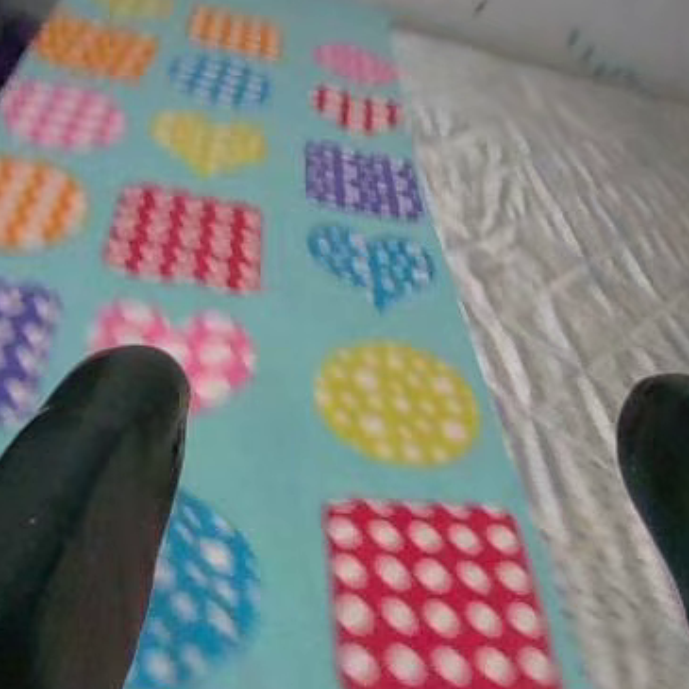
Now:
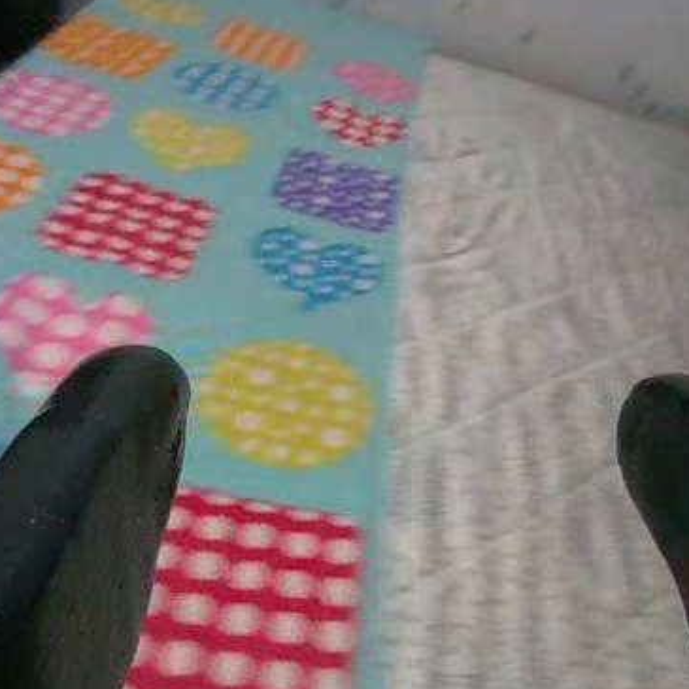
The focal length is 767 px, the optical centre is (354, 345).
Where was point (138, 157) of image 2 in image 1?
[168, 164]
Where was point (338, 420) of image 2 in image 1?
[450, 413]
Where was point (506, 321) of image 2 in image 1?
[552, 297]
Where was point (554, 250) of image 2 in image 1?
[567, 221]
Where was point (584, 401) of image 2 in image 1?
[644, 365]
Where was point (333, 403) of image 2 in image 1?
[438, 397]
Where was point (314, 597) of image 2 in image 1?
[494, 586]
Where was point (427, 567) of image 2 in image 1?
[572, 541]
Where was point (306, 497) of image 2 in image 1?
[452, 492]
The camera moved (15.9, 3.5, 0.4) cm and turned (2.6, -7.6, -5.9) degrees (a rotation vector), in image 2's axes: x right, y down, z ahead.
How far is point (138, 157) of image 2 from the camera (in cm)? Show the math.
Match in image 1: (168, 164)
Lens distortion: small
With the camera's turn undone = (168, 164) rotated by (-2.6, 7.6, 5.9) degrees = (291, 191)
Shift in x = 291 - 138 = 153 px
Pixels from centre = 291 - 354 = -63 px
Depth = (focal length * move right - pixels from centre * move ahead) / shift = (767 * 15.9 - (-63) * 0.4) / 153 = (12195.3 - (-25.2)) / 153 = 12220.5 / 153 = 79.9 cm
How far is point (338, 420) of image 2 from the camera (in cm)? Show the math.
Match in image 1: (450, 413)
Lens distortion: small
With the camera's turn undone = (450, 413) rotated by (-2.6, 7.6, 5.9) degrees = (547, 466)
Shift in x = 547 - 338 = 209 px
Pixels from centre = 547 - 354 = 193 px
Depth = (focal length * move right - pixels from centre * move ahead) / shift = (767 * 15.9 - 193 * 0.4) / 209 = (12195.3 - 77.2) / 209 = 12118.1 / 209 = 58.0 cm
